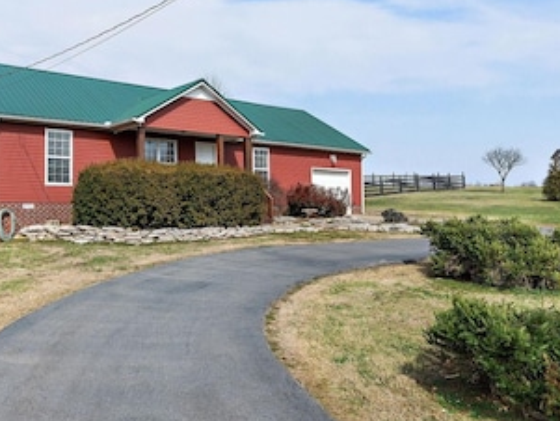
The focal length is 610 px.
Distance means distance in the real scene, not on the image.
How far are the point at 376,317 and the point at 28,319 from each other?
4.99 meters

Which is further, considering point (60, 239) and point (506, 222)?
point (60, 239)

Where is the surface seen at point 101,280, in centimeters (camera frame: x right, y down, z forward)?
(-335, 129, 1133)

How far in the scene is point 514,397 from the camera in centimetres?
562

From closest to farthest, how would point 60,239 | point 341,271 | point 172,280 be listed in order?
point 172,280 → point 341,271 → point 60,239

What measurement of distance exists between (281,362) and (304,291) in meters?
4.24

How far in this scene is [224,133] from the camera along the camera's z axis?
77.7 ft

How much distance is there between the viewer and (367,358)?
7394 mm

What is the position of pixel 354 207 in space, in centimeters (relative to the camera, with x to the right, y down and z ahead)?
(371, -22, 3225)

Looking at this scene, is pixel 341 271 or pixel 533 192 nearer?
pixel 341 271

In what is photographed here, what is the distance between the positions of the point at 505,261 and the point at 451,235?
1.29m

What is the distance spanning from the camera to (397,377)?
6.78m

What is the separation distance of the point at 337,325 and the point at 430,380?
230 centimetres

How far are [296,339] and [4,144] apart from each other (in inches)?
600

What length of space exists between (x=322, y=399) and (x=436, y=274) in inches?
320

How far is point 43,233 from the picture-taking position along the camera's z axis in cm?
1828

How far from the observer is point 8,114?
63.3 feet

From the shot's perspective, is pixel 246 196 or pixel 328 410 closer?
pixel 328 410

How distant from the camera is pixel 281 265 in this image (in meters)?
13.8

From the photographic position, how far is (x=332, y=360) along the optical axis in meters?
7.22

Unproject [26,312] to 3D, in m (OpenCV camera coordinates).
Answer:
(-3.69, 1.47, 8.75)

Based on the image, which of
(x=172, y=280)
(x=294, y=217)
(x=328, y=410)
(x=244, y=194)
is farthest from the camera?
(x=294, y=217)

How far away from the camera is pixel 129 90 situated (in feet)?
83.6
